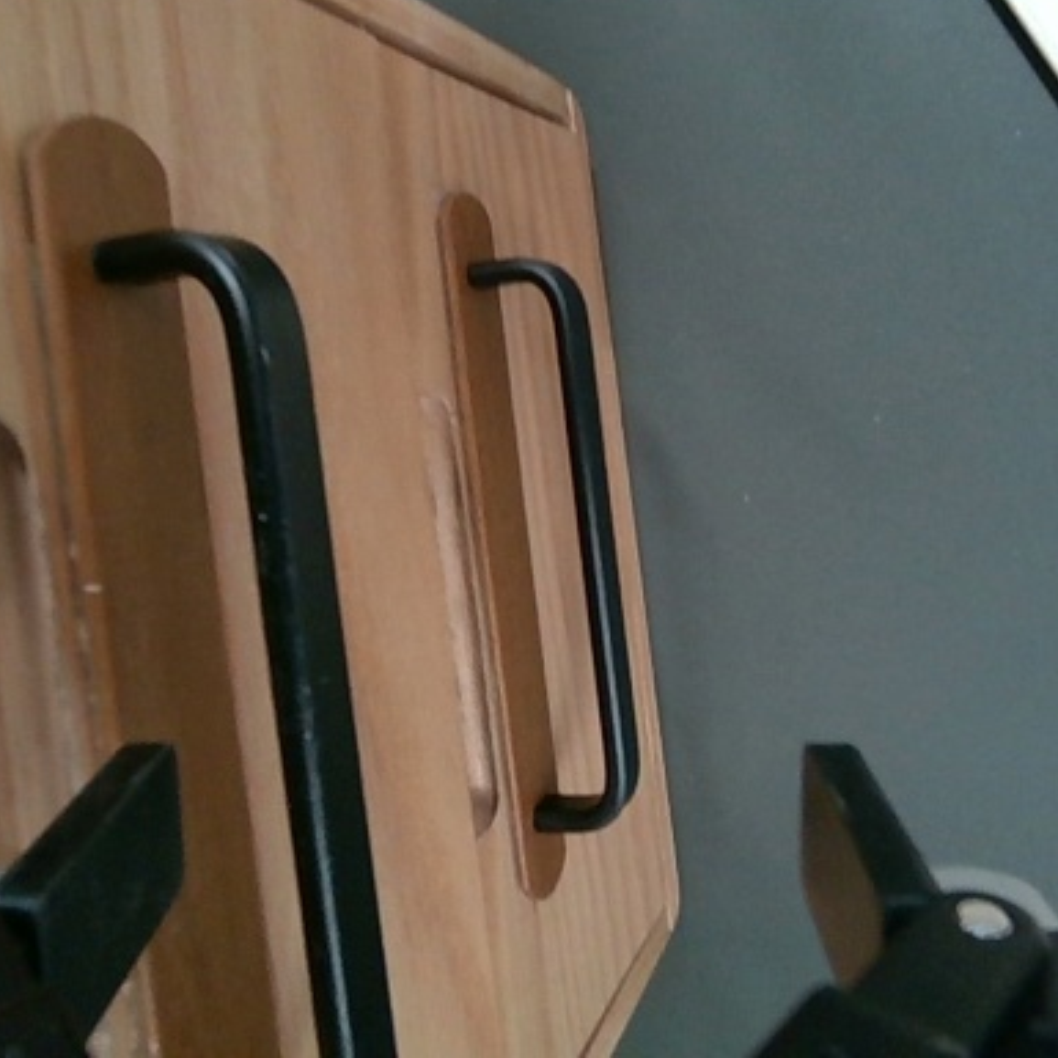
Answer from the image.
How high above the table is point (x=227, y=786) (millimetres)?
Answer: 271 mm
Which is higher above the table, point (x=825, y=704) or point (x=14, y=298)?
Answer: Point (x=14, y=298)
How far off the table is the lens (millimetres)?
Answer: 408 mm
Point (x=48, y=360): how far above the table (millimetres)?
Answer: 290 mm
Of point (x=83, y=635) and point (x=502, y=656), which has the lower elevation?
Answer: Point (x=502, y=656)
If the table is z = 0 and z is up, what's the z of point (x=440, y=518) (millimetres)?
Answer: 175 mm
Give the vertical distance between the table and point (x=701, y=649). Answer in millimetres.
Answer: 0 mm
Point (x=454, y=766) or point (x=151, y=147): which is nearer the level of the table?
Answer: Point (x=454, y=766)
